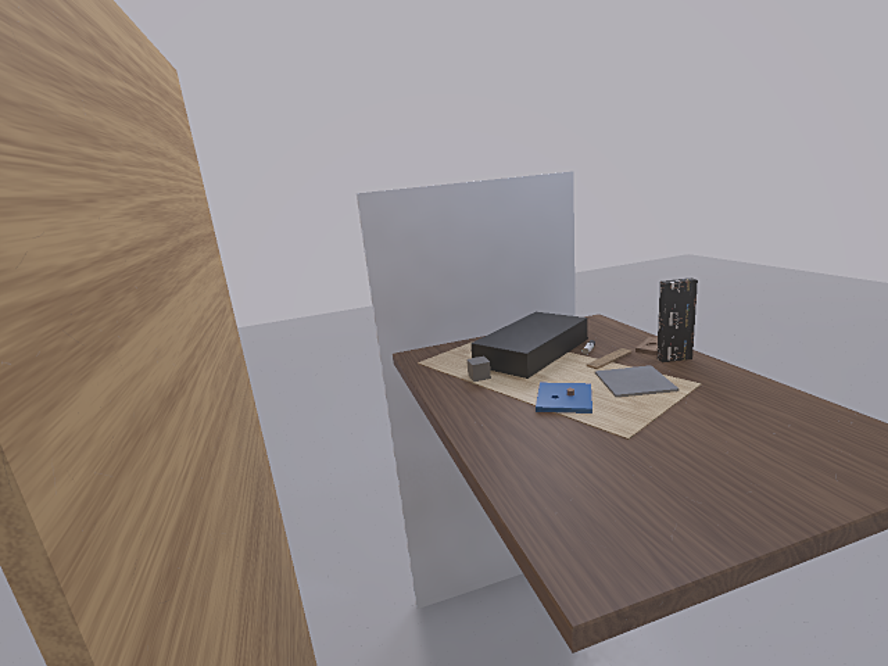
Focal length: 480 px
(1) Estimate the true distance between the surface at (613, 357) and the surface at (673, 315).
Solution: 12.8 cm
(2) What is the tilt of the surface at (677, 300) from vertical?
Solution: 0°
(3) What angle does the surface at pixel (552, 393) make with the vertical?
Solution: 90°
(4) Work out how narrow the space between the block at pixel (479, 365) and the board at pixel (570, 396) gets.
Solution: 9.6 cm
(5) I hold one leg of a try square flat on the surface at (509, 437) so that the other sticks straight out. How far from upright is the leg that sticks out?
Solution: 0°
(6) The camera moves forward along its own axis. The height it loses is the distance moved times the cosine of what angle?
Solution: 73°
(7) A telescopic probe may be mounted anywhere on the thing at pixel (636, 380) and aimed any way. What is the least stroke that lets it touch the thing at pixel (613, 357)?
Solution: 1.6 cm
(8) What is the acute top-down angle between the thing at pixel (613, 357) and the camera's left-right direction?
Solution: 36°
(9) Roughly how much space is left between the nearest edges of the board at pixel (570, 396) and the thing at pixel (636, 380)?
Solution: 2.5 cm
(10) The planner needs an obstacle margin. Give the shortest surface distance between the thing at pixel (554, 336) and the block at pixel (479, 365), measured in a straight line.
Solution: 1.2 cm
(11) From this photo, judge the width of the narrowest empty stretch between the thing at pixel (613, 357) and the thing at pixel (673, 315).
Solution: 4.8 cm
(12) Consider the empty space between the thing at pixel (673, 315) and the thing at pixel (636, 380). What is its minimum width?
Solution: 3.8 cm
